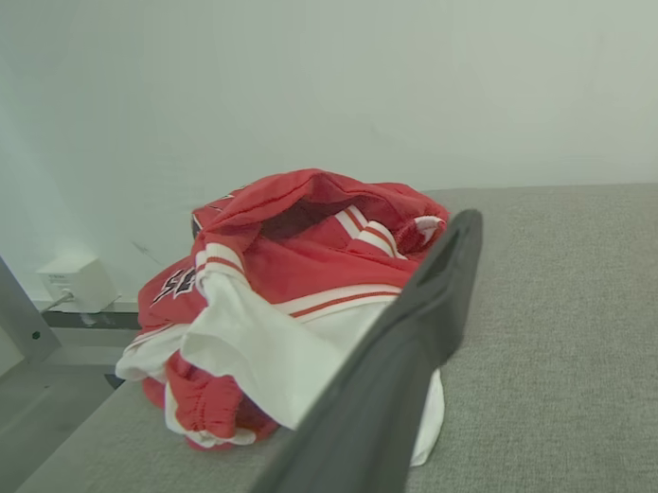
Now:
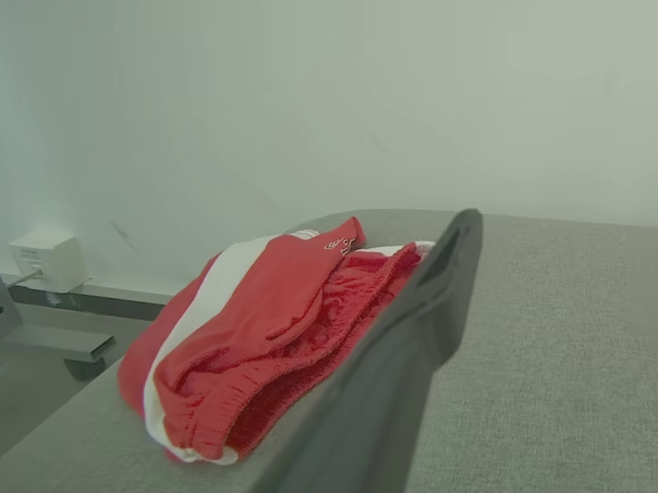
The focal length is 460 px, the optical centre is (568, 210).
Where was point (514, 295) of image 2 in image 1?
[522, 260]
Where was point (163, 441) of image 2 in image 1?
[180, 429]
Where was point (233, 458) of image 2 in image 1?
[251, 438]
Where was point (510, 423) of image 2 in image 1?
[526, 383]
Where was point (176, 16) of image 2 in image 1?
[160, 25]
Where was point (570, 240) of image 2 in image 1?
[576, 202]
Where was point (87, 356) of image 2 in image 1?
hidden
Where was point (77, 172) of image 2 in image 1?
[90, 194]
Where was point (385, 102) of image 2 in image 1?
[378, 87]
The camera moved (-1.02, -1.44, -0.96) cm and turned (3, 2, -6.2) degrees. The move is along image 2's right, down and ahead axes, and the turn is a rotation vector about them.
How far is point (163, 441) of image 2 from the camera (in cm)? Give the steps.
In image 1: (180, 429)
Lens distortion: too large to triangulate
Estimated depth ≈ 21.1 cm
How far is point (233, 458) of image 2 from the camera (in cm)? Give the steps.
In image 1: (251, 438)
Lens distortion: too large to triangulate
Estimated depth ≈ 22.1 cm
